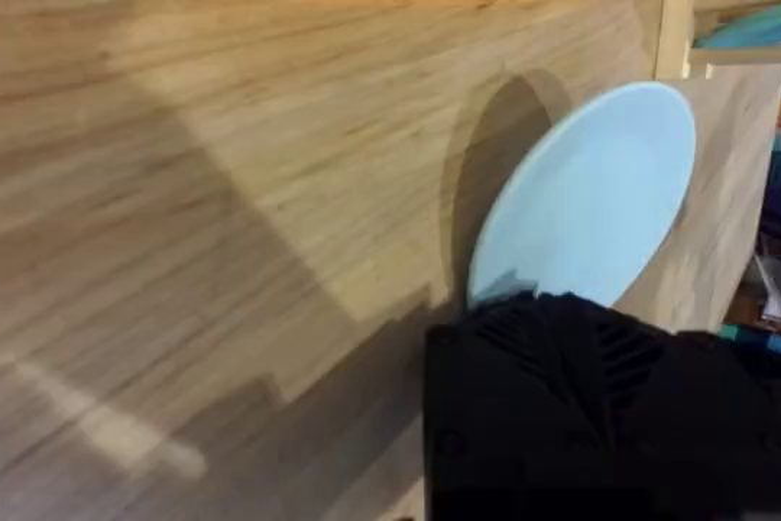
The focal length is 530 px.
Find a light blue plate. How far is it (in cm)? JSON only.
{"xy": [582, 216], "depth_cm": 19.4}
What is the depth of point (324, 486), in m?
0.15
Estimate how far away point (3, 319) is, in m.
0.08
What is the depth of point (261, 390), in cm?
12.3
